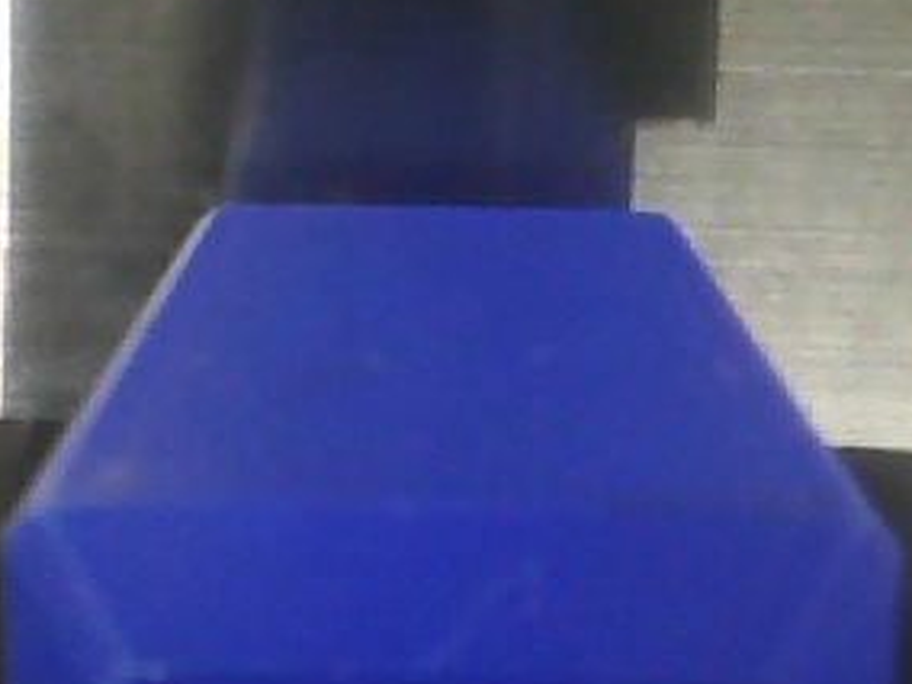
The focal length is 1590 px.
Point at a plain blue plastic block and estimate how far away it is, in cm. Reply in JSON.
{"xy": [447, 589], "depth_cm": 7.4}
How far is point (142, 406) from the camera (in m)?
0.09
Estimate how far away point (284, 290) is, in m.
0.11
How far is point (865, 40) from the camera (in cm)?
15.6
